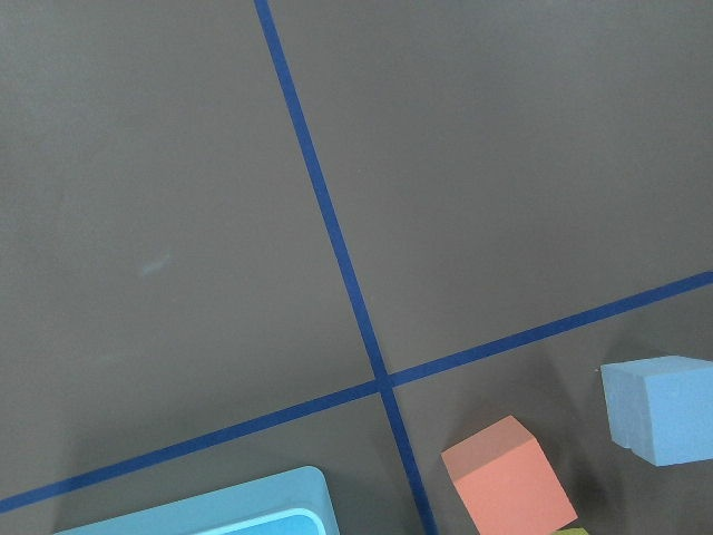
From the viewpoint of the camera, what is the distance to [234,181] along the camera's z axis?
396 millimetres

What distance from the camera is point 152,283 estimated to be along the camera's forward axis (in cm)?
39.6

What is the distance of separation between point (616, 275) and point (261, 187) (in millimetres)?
281

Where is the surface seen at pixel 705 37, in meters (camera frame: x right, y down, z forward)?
(0.271, -0.181, 0.398)

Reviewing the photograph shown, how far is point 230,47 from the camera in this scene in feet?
1.302

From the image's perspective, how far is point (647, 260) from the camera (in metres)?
0.397

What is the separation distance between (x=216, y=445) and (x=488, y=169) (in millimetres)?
296

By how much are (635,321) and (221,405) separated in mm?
324

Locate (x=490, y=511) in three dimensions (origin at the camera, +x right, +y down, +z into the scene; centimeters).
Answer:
(8.6, 15.4, 33.1)

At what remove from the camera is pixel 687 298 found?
397 mm

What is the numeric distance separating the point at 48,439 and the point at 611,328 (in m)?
0.439

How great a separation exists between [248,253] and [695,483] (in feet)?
1.266

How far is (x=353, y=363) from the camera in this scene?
0.395 metres

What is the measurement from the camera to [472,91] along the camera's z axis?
0.398 m

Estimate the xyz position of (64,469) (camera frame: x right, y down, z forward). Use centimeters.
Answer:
(-22.3, 15.3, 39.3)

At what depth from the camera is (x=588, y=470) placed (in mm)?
395

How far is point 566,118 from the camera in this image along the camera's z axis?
0.398 meters

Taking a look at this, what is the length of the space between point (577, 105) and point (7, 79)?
44.1cm
